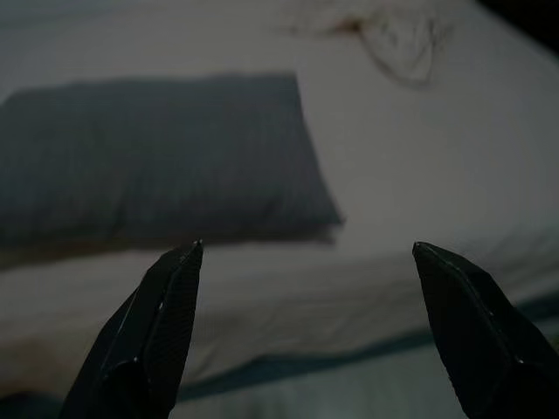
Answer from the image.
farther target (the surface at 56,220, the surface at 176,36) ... The surface at 176,36.
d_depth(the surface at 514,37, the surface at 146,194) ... 48 cm.
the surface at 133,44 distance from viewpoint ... 82 cm.
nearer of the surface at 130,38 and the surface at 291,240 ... The surface at 291,240.
